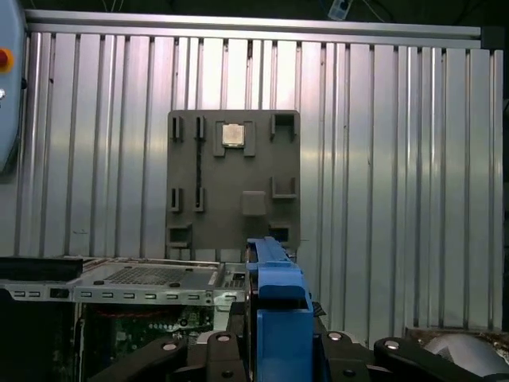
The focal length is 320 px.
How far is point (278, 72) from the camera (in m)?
0.51
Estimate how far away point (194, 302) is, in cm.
32.6
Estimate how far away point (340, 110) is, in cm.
50.9
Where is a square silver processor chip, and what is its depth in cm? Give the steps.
Location: (232, 130)
Endpoints: (233, 123), (233, 146)
Apparent size = 146 − 123 = 23 px
Actual size ≈ 3.6 cm
Depth = focal length × actual size ÷ apparent size = 320 × 3.6 ÷ 23 = 50.1 cm
